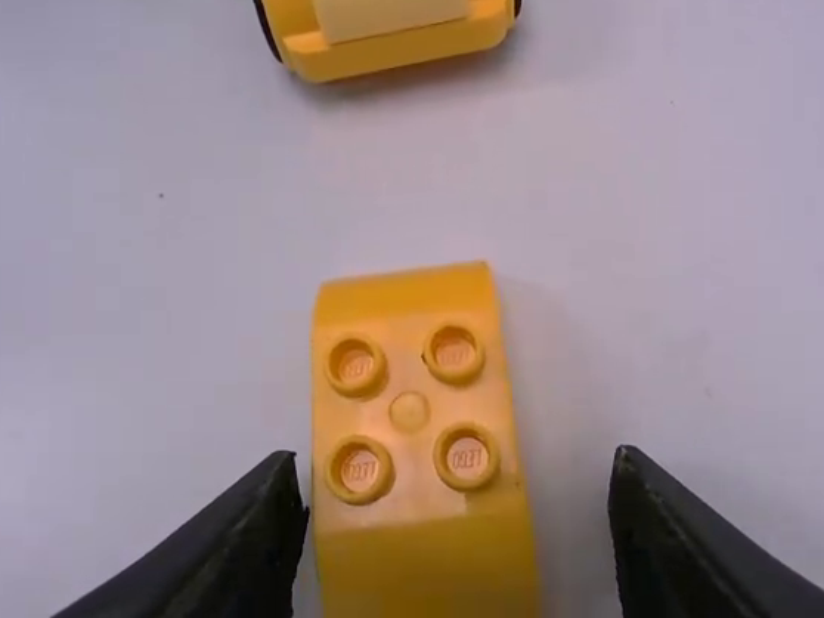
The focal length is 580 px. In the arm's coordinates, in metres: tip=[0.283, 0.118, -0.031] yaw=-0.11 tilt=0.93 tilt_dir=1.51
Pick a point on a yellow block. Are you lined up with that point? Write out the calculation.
Yellow block: pixel (423, 525)
Spot straight below the gripper: (456, 482)
Offset right in the image ≈ -0.004 m
Offset up in the image ≈ -0.008 m
Image right, in the arm's axes = (cos(yaw), sin(yaw)) = (cos(-0.11), sin(-0.11)) = (0.994, -0.110)
Image up, in the arm's axes = (-sin(yaw), cos(yaw)) = (0.110, 0.994)
Move = offset right · image right + offset up · image up = -0.004 · (0.994, -0.110) + (-0.008) · (0.110, 0.994) = (-0.005, -0.008) m
Goal = tip + move = (0.283, 0.118) + (-0.005, -0.008) = (0.278, 0.110) m
Distance to move = √((-0.005)² + (-0.008)²) = 0.009 m
Lined up (within 0.02 m)? 0.009 < 0.02, so yes
